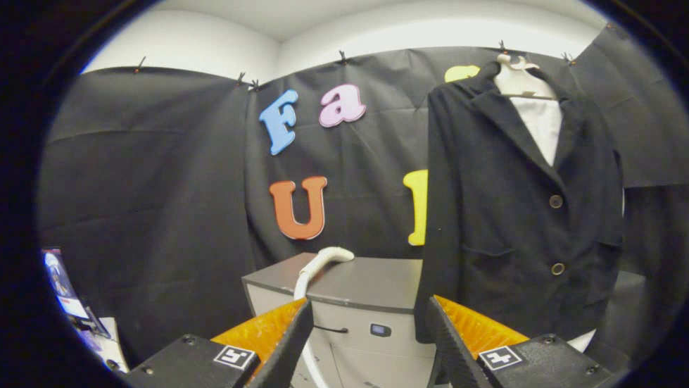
is the grey cabinet seen at (359, 321) behind the point at (556, 186) depth-wise
A: No
B: Yes
B
Estimate the depth separation of the point at (256, 209) relative to the point at (524, 132).
A: 73.7 centimetres
B: 39.1 centimetres
A
Camera-to-dark jacket seen at (516, 216) range?
A: 27.9 centimetres
B: 47.7 centimetres
A
Roughly how far is the white shirt seen at (542, 128) from the dark jacket seen at (516, 216) in the actual scene?
A: 9.6 centimetres
B: 20.3 centimetres
C: 4.5 centimetres
D: 2.1 centimetres
B
nearer the camera? the point at (369, 322) or the white shirt seen at (542, 128)
A: the point at (369, 322)
B: the white shirt seen at (542, 128)
B
What's the distance to the point at (308, 234) from the camera position?
A: 56.4 centimetres
B: 96.4 centimetres
B
How far away from the viewer does the point at (314, 170) sit?
A: 96.0 centimetres
B: 165.1 centimetres
A
